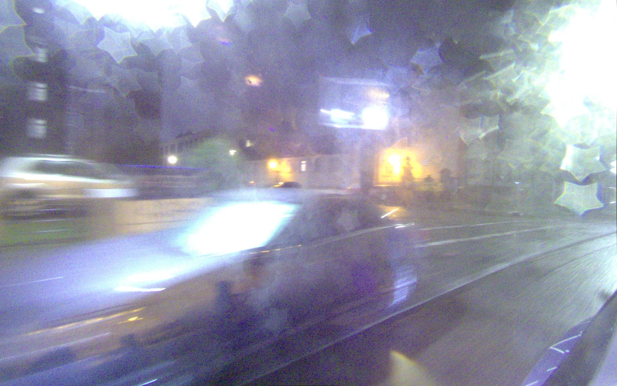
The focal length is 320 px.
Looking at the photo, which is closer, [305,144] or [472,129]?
[472,129]

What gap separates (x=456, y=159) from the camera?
104 feet

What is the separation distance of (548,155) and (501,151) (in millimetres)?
26680

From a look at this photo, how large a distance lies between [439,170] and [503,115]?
12095 mm

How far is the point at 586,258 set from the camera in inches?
278

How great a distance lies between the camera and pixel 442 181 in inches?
1117

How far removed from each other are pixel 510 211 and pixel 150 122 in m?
39.9

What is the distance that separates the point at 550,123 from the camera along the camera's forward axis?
2617 inches

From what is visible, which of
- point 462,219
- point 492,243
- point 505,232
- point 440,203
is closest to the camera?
point 492,243

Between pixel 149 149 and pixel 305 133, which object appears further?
pixel 305 133

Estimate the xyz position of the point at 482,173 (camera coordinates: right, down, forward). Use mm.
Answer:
(18643, -1570, 33452)

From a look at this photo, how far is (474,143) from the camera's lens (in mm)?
32078

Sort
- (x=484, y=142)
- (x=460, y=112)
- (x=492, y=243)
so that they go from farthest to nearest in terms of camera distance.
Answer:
(x=484, y=142) → (x=460, y=112) → (x=492, y=243)

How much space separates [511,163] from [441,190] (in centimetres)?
1871

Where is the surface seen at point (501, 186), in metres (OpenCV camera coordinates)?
(22.82, -0.32, 37.01)

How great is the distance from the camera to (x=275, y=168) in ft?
183

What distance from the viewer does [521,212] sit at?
62.3ft

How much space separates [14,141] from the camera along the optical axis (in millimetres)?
32434

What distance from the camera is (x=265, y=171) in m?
58.3

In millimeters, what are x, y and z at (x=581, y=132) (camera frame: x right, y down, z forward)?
(16981, -3386, 19568)

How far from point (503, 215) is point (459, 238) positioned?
33.9 feet

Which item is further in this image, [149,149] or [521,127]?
[521,127]

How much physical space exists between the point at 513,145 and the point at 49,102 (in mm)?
53827
